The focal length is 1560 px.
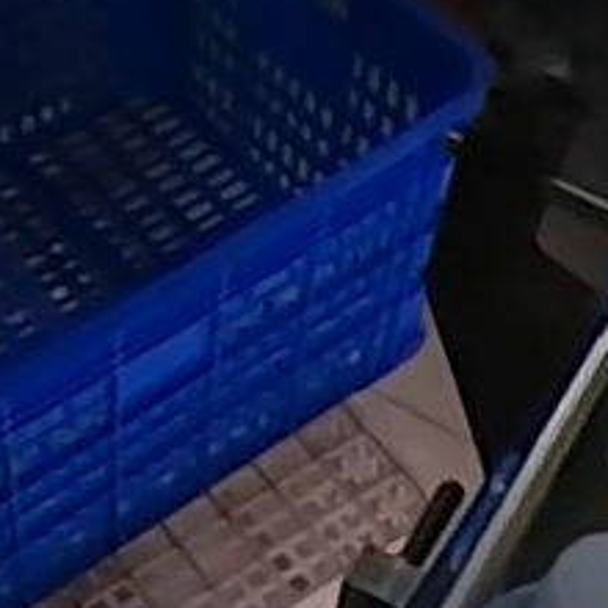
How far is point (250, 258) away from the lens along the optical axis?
3.347 feet

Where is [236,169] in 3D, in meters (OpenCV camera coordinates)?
(-0.062, -0.122, 1.426)

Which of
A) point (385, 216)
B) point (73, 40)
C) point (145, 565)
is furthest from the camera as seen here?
point (73, 40)

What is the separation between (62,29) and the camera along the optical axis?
137.5cm

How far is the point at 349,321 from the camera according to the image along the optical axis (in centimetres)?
123.6

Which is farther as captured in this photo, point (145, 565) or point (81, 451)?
point (145, 565)

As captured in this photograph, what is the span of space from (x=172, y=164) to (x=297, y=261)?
42.7 centimetres

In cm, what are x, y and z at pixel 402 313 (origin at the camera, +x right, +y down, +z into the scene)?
(7.8, 0.8, 126.2)

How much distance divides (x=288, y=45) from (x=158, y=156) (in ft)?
0.69

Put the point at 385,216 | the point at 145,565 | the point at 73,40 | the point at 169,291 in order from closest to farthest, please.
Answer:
the point at 169,291 < the point at 385,216 < the point at 145,565 < the point at 73,40

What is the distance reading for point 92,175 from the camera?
56.97 inches

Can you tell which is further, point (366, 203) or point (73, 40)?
point (73, 40)

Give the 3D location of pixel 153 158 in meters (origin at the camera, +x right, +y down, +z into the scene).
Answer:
(-0.141, -0.136, 1.457)

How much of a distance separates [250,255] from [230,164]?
0.42 meters

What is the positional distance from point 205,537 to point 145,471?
0.09 meters

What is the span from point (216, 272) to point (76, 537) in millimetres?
271

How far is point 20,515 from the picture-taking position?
107.1 cm

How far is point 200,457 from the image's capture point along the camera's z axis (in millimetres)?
1198

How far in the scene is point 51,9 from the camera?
1.36 meters

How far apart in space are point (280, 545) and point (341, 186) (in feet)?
1.06

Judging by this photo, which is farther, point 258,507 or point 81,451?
point 258,507

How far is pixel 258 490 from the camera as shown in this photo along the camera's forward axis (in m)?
1.23

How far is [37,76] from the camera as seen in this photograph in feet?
4.57
